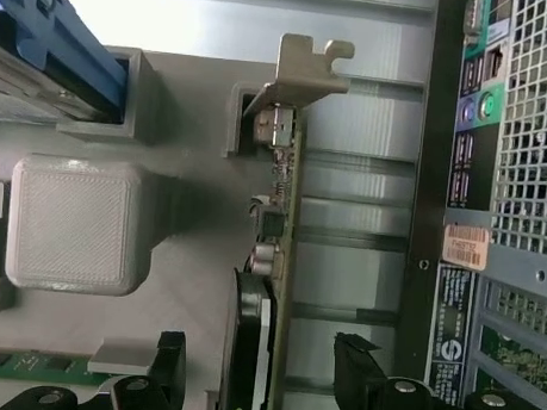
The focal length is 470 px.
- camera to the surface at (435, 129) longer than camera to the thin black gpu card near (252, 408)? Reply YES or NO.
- YES
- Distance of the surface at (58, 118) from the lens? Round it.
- From where the picture was taken, the surface at (58, 118) is about 19 centimetres away.
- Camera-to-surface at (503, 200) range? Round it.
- From the lens, the surface at (503, 200) is about 19 centimetres away.
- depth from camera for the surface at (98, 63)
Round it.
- By my estimate, the surface at (98, 63) is 15 centimetres from the camera.
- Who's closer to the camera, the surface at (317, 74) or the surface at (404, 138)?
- From the camera's viewpoint, the closer of the surface at (317, 74) and the surface at (404, 138) is the surface at (317, 74).
